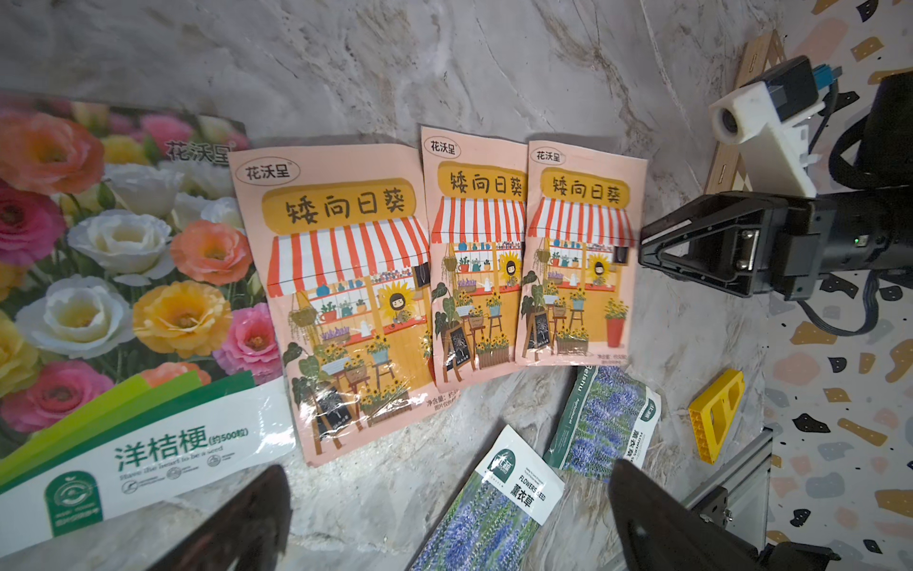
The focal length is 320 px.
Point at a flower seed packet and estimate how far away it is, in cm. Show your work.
Pixel: (331, 203)
Endpoints: (270, 310), (428, 271)
Apparent size = √((428 − 270)² + (310 − 271)²) = 163 px
Real size ≈ 9.7 cm
Distance from the camera = focal length × real size ÷ apparent size = 320 × 9.7 ÷ 163 = 19.0 cm
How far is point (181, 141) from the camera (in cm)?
15.4
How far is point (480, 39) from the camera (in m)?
0.234
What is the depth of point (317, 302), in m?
0.187
